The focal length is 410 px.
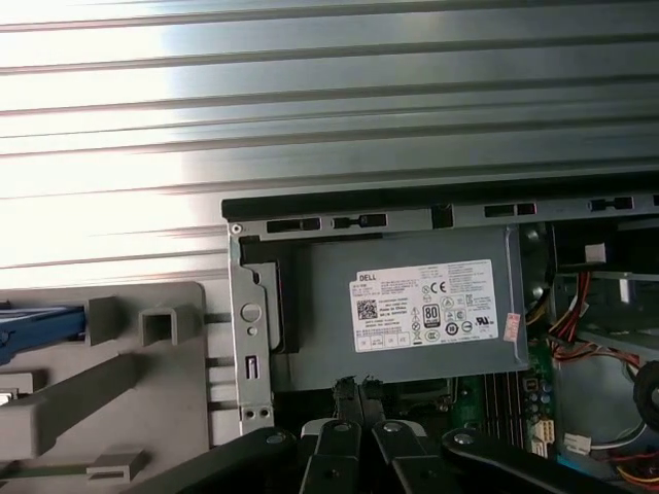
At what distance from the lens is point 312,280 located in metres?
0.214

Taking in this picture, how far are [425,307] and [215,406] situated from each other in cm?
24.2

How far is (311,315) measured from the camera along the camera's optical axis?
0.213 m

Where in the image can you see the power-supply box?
(330, 340)

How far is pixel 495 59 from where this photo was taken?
381 millimetres

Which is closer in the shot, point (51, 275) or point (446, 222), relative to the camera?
point (446, 222)

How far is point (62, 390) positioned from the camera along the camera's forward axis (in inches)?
10.12

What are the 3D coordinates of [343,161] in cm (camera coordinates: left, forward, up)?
(-1.3, 37.5, 8.4)

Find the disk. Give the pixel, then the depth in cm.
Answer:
(39, 332), 27.1 cm

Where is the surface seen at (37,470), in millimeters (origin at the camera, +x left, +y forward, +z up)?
(255, 352, -191)

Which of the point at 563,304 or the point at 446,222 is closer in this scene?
the point at 446,222

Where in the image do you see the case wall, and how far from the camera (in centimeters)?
[250,340], 19.8 centimeters

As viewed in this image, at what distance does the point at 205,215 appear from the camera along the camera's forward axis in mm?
371

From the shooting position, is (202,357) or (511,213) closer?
(511,213)

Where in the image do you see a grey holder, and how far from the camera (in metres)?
(123, 380), 0.339 metres

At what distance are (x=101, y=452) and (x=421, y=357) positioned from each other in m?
0.312

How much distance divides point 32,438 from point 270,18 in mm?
372

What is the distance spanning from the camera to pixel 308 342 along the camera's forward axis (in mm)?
213

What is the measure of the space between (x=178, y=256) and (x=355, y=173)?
179mm

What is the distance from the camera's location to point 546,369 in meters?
0.360

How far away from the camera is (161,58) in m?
0.373
